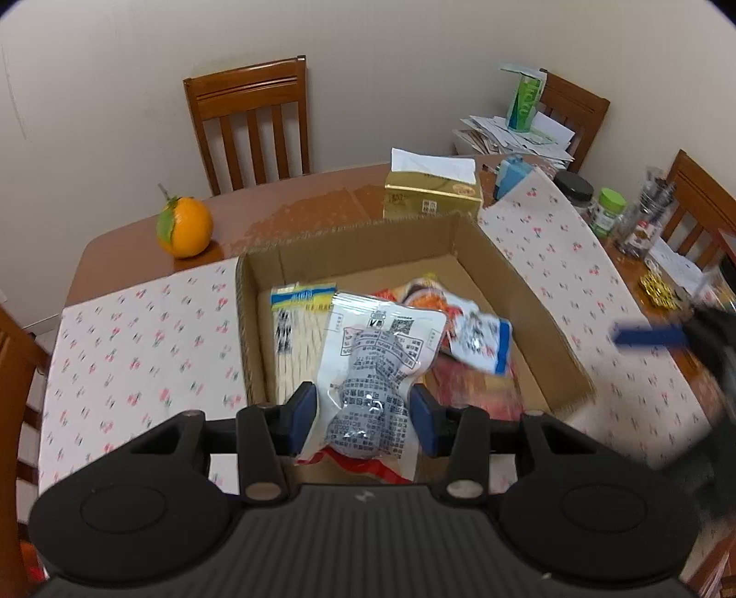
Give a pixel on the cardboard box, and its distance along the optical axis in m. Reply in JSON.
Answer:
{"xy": [515, 276], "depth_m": 0.304}

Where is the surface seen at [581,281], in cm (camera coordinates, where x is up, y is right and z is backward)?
(3.8, 29.8, -40.3)

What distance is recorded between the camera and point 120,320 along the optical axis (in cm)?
35.1

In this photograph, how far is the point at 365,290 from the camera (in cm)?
37.1

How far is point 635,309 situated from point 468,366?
30.3 cm

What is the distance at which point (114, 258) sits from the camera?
1.403 ft

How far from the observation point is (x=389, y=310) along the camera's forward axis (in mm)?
168

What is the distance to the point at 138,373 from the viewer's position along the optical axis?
1.008 feet

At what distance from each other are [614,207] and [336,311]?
0.517 metres

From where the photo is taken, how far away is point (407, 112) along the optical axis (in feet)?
3.786

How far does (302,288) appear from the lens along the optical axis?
0.356 metres

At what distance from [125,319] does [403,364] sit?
370 mm

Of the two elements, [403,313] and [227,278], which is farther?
[227,278]

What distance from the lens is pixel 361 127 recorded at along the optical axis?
45.10 inches

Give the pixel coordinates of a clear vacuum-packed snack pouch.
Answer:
(382, 364)

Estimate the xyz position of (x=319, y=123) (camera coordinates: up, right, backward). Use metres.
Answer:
(0.659, -0.161, -1.085)

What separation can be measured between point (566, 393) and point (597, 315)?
180 mm

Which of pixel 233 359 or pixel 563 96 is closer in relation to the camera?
pixel 233 359

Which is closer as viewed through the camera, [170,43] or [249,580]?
[249,580]
